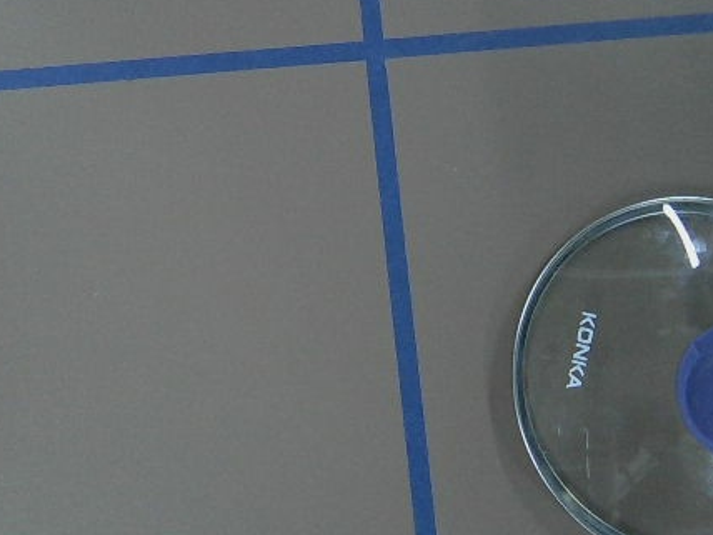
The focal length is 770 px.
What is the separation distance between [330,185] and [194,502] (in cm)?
16.6

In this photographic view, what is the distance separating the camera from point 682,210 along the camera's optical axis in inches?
15.56

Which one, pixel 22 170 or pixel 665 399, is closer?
pixel 22 170

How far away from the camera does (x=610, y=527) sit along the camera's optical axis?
39.0cm

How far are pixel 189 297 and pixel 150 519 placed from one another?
4.20 inches

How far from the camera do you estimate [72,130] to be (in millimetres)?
371

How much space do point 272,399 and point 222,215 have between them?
0.304ft

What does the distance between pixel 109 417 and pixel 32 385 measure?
40 millimetres

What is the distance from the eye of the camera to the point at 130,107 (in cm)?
37.4

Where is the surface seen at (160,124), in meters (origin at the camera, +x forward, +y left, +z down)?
(0.376, 0.097, -0.071)

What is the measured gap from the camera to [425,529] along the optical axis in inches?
15.08

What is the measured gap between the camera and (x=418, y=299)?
0.386 m

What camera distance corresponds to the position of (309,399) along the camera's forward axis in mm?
379

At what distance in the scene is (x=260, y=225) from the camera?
14.93 inches

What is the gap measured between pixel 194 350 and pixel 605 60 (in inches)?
9.95

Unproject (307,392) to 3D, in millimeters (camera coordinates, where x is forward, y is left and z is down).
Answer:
(379, 24, 61)

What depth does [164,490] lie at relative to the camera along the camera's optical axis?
0.372 metres

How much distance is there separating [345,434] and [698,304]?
0.186 meters

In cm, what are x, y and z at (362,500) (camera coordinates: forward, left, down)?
(38.0, -0.2, 11.2)
